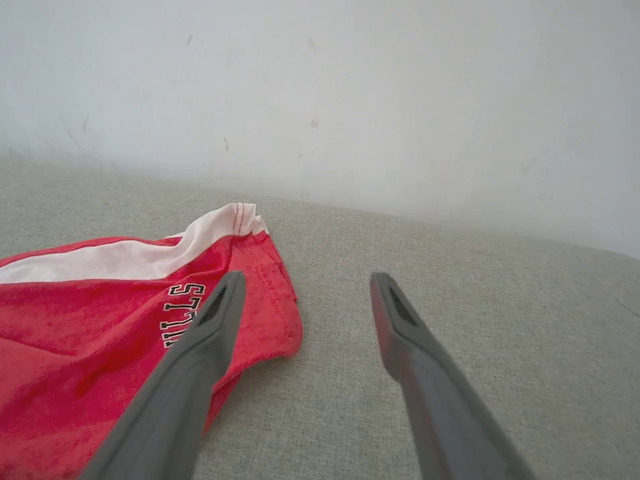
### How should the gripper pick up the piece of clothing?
Pinch a raised fold of the fabric gently and lift slowly so it doesn't slip or snag.

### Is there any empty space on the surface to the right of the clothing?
Yes, there is.

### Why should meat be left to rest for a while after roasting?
Resting lets the juices settle back through the meat, so less runs out when it is carved.

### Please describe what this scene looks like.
A red garment with a white band and dark lettering lies on a grey, fabric-like surface, partly cut off at the left. Behind the surface is a pale wall with a few faint marks. Two dark gripper fingers reach in from the bottom of the view.

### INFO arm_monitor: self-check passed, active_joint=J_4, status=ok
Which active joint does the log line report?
The log line reports the active joint as J_4.

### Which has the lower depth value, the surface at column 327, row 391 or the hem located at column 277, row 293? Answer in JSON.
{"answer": "surface at column 327, row 391"}

